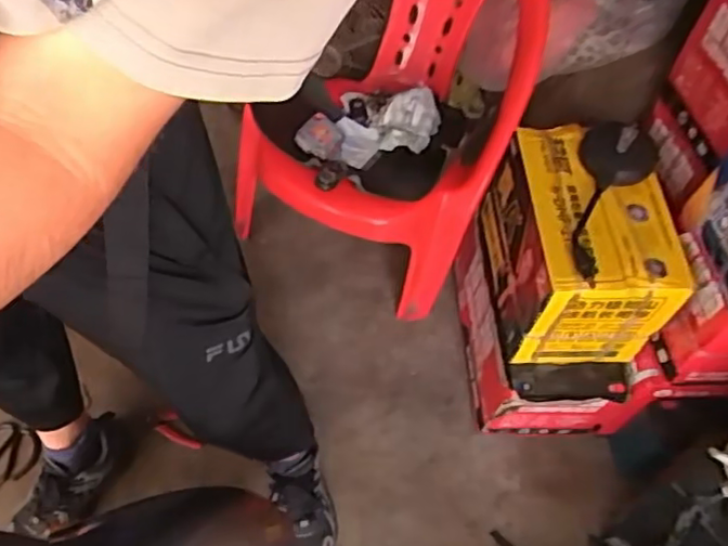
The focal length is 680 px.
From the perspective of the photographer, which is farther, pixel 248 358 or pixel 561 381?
pixel 561 381

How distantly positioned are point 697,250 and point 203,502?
73.4 cm

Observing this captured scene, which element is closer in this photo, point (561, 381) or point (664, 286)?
point (664, 286)

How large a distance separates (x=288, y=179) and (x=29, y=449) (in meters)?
0.67

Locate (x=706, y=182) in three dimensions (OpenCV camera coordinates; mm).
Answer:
(444, -112, 1021)

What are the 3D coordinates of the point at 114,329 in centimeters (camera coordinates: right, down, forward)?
(-20.2, 4.6, 52.4)

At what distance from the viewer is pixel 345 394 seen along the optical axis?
127.3 cm

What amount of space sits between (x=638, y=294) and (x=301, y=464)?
0.54 metres

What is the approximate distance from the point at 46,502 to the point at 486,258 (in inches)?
33.63

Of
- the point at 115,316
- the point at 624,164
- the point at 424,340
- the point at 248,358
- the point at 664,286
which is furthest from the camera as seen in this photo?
the point at 424,340

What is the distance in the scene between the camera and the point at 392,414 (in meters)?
1.24

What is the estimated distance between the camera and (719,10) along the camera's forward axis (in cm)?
107.8

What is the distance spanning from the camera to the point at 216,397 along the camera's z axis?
638mm

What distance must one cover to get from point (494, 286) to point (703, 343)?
0.32m

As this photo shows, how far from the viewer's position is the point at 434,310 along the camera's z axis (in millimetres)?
1364

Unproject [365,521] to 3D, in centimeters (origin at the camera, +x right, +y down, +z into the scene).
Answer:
(0.1, 42.6, 113.9)

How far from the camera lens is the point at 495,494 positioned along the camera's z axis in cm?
121.1

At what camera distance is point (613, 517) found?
1152 mm

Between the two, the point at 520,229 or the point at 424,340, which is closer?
the point at 520,229

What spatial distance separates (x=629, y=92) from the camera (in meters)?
1.29

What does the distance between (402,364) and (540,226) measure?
389 mm

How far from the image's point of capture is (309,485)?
108.7 cm

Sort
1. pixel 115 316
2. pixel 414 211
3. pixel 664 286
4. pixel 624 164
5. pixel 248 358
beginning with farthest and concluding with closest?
pixel 414 211
pixel 624 164
pixel 664 286
pixel 248 358
pixel 115 316
